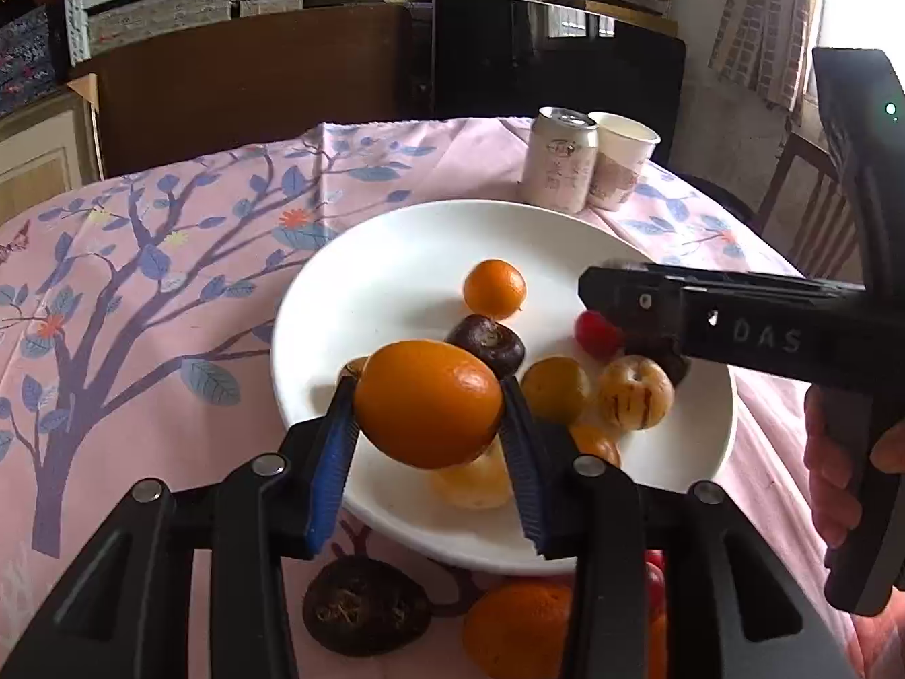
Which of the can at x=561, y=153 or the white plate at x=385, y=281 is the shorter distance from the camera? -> the white plate
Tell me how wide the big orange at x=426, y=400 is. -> roughly 3.7 cm
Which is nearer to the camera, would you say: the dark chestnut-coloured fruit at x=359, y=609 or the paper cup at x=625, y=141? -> the dark chestnut-coloured fruit
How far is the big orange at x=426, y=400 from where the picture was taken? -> roughly 9.7 cm
